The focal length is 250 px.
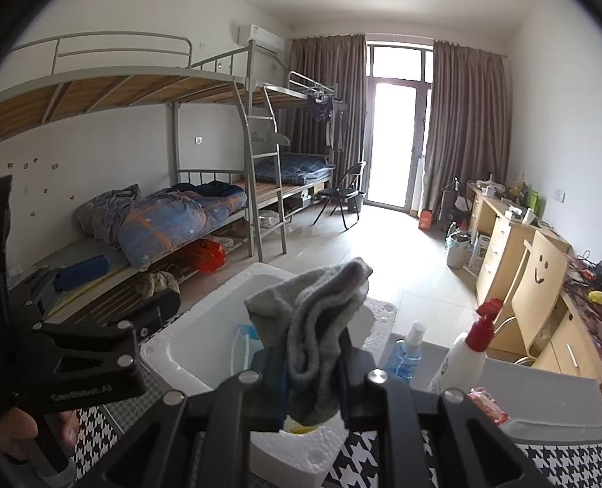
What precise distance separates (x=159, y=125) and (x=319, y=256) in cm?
202.8

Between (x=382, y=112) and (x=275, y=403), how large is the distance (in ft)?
12.83

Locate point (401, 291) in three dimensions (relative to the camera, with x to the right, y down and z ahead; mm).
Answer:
(774, 359, 1818)

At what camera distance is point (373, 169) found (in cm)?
360.2

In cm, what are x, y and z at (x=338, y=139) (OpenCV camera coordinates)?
(52.3, -149.5, 336.2)

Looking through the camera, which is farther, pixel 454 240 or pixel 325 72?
pixel 325 72

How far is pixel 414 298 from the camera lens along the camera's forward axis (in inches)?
68.13

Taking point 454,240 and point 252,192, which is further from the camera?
point 454,240

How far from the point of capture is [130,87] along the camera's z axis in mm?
1121

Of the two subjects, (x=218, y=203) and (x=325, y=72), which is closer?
(x=218, y=203)

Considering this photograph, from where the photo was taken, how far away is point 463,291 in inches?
70.58

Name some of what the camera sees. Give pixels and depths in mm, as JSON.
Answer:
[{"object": "red-capped spray bottle", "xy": [468, 350], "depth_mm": 190}, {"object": "white foam box", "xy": [180, 354], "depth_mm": 194}, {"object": "pink packet", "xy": [489, 403], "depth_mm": 225}, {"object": "grey cloth", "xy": [320, 313], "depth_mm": 103}, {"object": "small blue bottle", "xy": [406, 350], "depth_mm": 263}]

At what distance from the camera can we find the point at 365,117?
319.1cm

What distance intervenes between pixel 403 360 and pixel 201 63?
8.154ft

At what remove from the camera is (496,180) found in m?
2.60

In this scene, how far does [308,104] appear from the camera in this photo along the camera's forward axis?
2.54 meters

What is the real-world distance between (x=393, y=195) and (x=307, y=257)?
6.907 ft

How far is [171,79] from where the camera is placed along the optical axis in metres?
1.18
